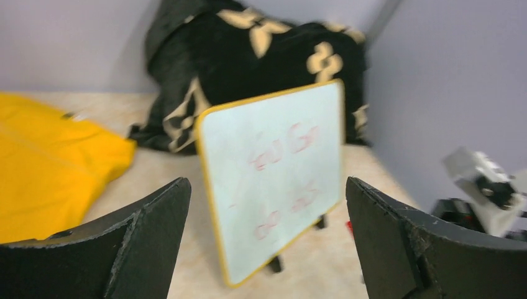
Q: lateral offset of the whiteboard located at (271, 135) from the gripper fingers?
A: 0.6 centimeters right
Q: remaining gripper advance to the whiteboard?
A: 20.9 centimeters
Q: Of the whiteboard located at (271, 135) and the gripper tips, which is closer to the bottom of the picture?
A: the gripper tips
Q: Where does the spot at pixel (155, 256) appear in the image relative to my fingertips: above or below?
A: below
